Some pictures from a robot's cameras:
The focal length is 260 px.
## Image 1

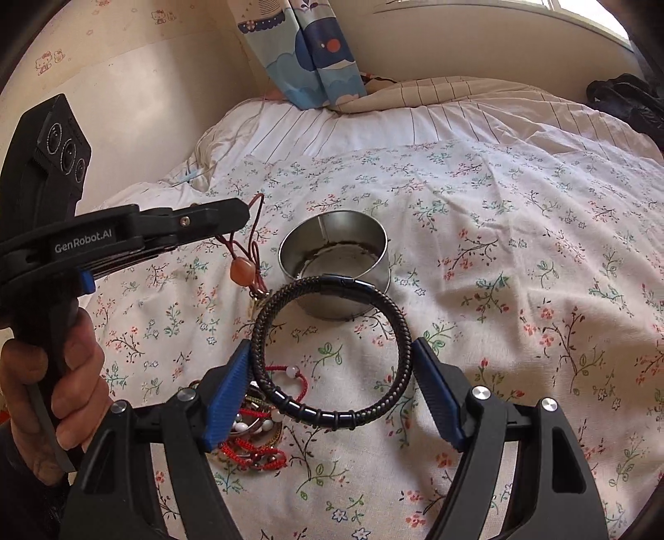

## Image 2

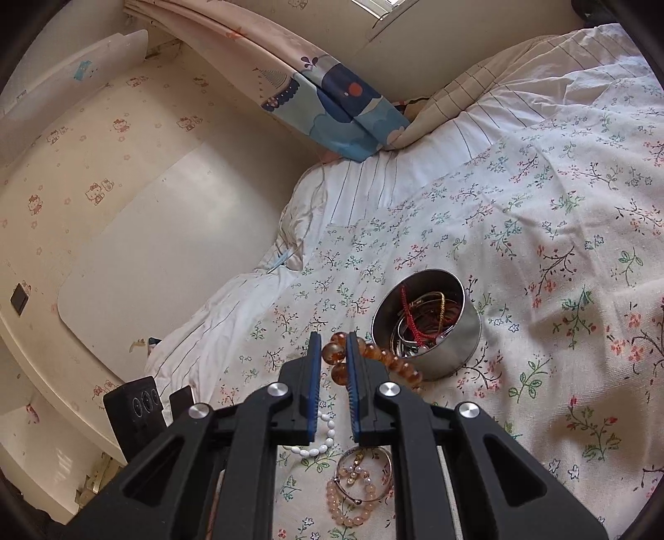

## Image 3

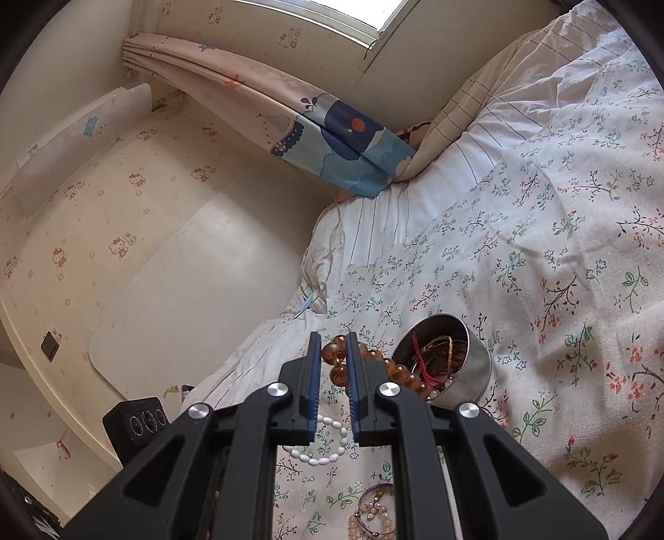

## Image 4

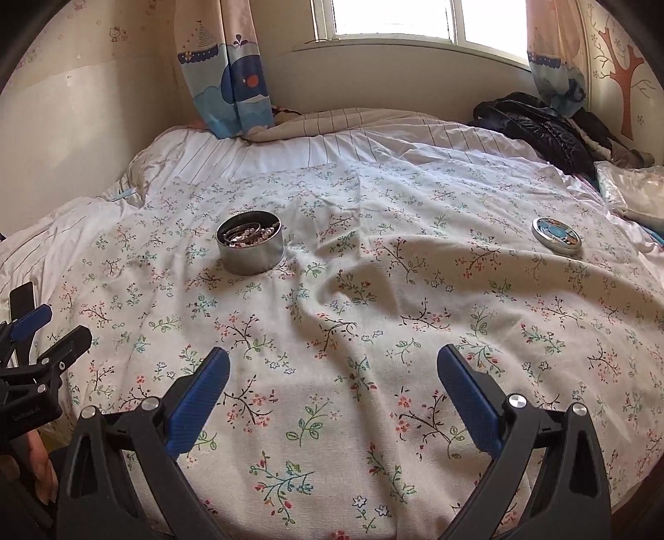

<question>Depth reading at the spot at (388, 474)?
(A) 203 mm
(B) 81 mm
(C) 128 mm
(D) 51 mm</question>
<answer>C</answer>
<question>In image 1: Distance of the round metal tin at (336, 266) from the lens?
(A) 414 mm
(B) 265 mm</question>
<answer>B</answer>
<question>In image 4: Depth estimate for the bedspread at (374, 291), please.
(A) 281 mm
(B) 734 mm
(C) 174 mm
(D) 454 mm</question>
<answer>A</answer>
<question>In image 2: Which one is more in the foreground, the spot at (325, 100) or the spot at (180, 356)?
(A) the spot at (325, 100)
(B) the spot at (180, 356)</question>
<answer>B</answer>
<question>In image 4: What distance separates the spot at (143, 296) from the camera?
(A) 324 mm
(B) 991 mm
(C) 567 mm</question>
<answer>A</answer>
